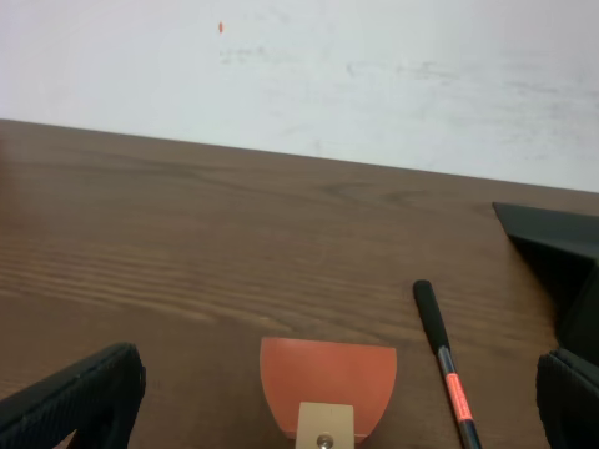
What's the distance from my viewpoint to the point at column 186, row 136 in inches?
Roughly 25.4 inches.
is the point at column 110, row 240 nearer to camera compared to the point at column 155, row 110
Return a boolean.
True
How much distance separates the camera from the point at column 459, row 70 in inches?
20.4 inches.
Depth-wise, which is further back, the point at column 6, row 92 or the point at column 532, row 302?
The point at column 6, row 92 lies farther out.
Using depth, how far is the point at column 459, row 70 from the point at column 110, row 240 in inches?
Straight line: 18.4 inches.
